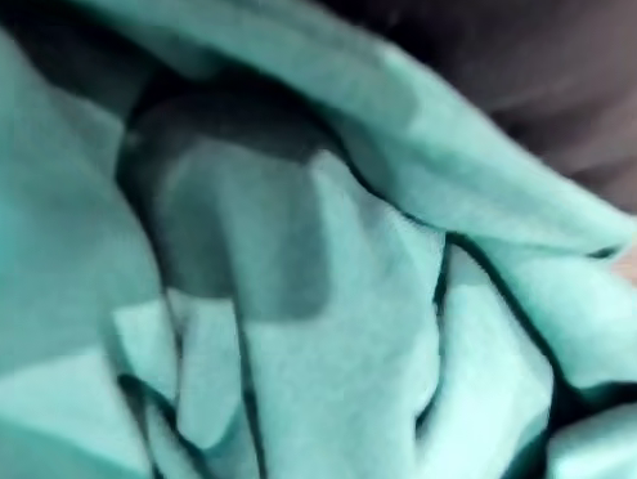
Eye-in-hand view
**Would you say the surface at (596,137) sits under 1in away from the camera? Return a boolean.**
false

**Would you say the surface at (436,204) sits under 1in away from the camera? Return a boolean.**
false

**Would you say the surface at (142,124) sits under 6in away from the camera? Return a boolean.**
true

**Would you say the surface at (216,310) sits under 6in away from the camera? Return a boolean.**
true

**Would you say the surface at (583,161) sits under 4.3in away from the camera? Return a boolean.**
true

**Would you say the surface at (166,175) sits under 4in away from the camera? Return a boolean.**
true

